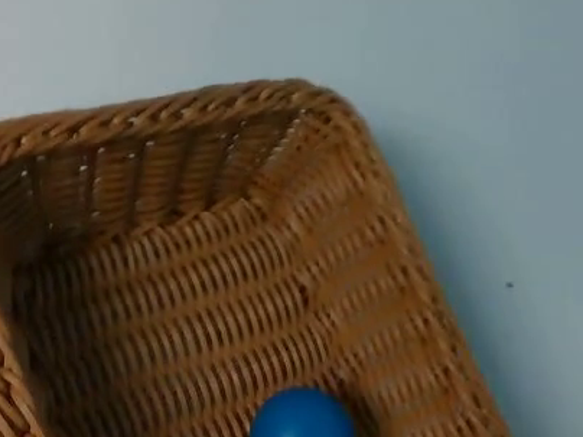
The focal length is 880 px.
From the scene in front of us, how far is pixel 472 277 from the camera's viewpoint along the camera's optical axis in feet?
1.626

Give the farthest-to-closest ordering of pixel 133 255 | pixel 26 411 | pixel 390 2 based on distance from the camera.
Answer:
pixel 390 2
pixel 133 255
pixel 26 411

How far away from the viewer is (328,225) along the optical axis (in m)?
0.423

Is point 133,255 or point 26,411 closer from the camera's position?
point 26,411

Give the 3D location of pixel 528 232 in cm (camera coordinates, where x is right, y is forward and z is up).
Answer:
(14.0, 52.8, -0.9)

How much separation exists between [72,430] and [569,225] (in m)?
0.331

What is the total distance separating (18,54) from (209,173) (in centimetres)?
10.8

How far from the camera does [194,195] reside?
16.27 inches

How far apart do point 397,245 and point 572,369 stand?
0.168 metres

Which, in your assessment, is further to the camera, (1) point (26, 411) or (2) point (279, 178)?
(2) point (279, 178)

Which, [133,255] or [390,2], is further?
[390,2]

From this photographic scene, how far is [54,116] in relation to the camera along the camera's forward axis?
34.3cm

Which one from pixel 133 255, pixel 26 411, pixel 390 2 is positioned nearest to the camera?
pixel 26 411

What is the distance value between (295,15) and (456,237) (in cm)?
15.6

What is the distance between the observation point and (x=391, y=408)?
407 millimetres

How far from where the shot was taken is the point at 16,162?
333 millimetres

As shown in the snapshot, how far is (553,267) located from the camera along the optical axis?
1.726 feet

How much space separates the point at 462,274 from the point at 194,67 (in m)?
0.185

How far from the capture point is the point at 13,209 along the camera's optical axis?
0.351 m

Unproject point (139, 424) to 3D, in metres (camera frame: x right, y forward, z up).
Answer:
(-0.064, 0.370, -0.087)

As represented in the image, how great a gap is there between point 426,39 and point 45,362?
1.032 feet

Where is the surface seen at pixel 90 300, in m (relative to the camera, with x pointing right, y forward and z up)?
(-0.087, 0.381, -0.036)

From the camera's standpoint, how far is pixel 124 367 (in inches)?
14.82
